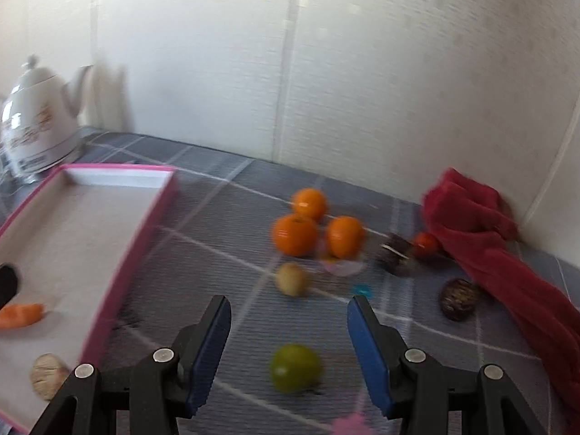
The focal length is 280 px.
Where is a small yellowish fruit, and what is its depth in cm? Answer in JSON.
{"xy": [291, 278], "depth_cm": 22.0}
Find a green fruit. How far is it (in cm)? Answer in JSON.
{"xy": [296, 367], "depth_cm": 15.6}
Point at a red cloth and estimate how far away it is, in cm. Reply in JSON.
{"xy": [518, 282], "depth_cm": 21.1}
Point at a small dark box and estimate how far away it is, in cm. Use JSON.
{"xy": [397, 257], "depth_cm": 24.1}
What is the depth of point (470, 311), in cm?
21.3
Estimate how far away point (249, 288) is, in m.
0.230
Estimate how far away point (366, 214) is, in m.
0.334
